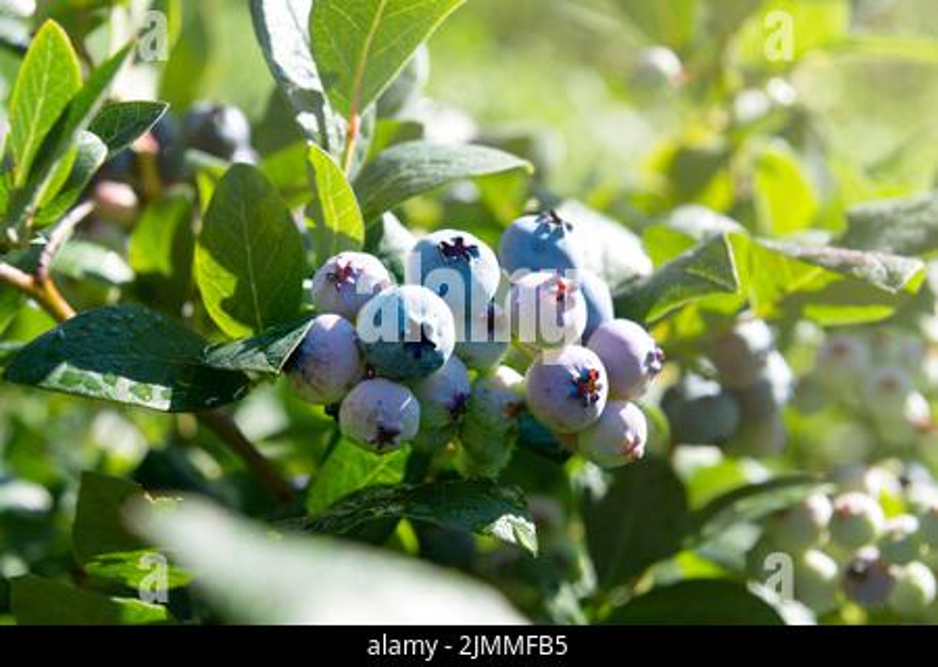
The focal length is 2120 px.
Can you tell me whether the stem seen at column 247, row 453 or the blueberry seen at column 490, row 422 is closer to the camera?
The blueberry.
Distance of the green leaf seen at column 313, row 576 from the lens? Roughly is fine.
0.21 metres.
Work out how far the blueberry cluster seen at column 480, row 351 is from the camera's viewpoint. Roughly is fine.
0.33 metres.
The ripe blue berry seen at column 407, row 332 further away than the spot at pixel column 782, row 278?
Nope.
